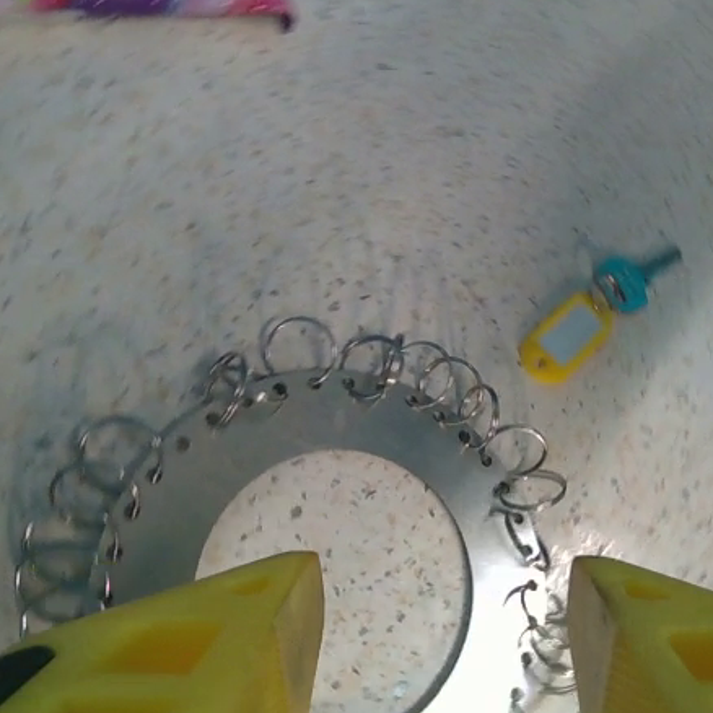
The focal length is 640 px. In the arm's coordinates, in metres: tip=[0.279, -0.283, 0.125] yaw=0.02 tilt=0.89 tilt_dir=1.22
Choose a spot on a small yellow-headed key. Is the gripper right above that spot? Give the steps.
Small yellow-headed key: at (560, 344)
Spot straight below the gripper: (297, 582)
Gap right in the picture ≈ 0.094 m
Gap up in the picture ≈ 0.088 m
Picture right, in the arm's axes = (cos(yaw), sin(yaw)) = (cos(0.02), sin(0.02)) = (1.000, 0.020)
Picture up, in the arm's axes = (-sin(yaw), cos(yaw)) = (-0.020, 1.000)
Move = gap right × picture right + gap up × picture up = 0.094 × (1.000, 0.020) + 0.088 × (-0.020, 1.000) = (0.092, 0.090) m
Target = tip + move = (0.279, -0.283) + (0.092, 0.090) = (0.371, -0.193) m
Length of the move = √(0.092² + 0.090²) = 0.129 m
Lined up (within 0.02 m)? 0.129 ≥ 0.02, so no
